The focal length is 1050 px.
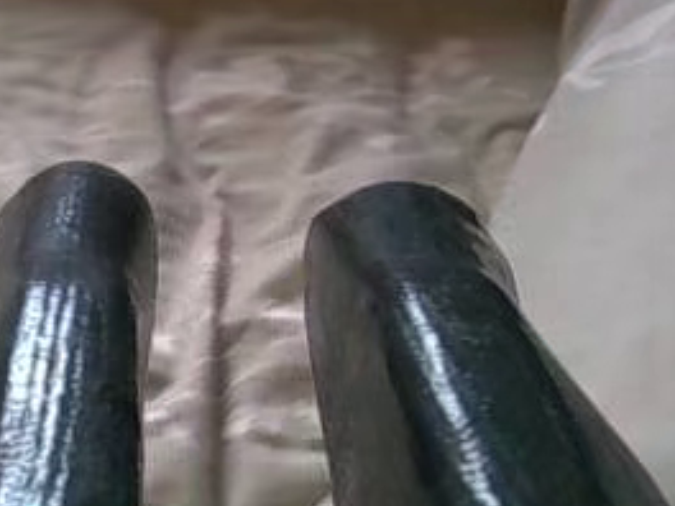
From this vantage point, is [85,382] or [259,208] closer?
[85,382]

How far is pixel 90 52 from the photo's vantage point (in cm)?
55.1

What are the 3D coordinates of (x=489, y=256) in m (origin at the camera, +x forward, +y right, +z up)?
(0.088, 0.012, 0.000)

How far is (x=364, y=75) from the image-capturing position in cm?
57.8

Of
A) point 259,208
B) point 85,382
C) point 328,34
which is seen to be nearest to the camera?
point 85,382

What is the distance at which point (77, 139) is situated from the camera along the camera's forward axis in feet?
1.632

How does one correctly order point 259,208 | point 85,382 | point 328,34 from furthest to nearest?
point 328,34 > point 259,208 > point 85,382

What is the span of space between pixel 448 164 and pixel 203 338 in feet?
0.584

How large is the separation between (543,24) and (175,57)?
0.221m

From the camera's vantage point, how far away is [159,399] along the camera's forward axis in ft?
1.279

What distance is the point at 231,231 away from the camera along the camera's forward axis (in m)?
0.471

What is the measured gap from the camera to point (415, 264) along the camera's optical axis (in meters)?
0.083

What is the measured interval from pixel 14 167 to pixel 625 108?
0.893ft

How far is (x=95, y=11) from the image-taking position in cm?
57.9

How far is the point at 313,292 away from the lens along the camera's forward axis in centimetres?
10.8

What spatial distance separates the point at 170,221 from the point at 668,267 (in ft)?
0.708

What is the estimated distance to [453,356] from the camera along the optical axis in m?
0.073

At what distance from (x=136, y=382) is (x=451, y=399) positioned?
0.022 m

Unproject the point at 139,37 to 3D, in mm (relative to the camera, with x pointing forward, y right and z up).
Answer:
(568, -111, 121)

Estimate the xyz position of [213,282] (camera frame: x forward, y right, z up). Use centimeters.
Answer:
(44.4, -5.4, -1.3)

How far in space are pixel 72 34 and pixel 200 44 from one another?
0.236 ft
